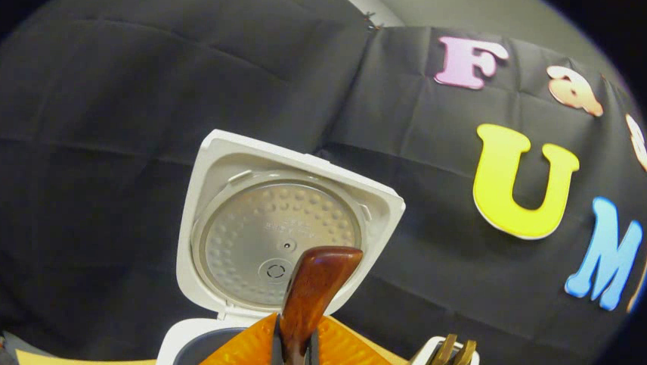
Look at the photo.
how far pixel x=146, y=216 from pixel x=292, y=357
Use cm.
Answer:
They're about 84.6 cm apart.
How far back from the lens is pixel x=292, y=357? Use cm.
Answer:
It's roughly 9.0 cm from the lens.
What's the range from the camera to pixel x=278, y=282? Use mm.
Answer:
261 mm or so.
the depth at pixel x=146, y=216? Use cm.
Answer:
Roughly 68.1 cm.
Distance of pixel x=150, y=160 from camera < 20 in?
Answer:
no
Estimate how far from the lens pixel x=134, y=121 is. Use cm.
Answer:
Its depth is about 55.3 cm.
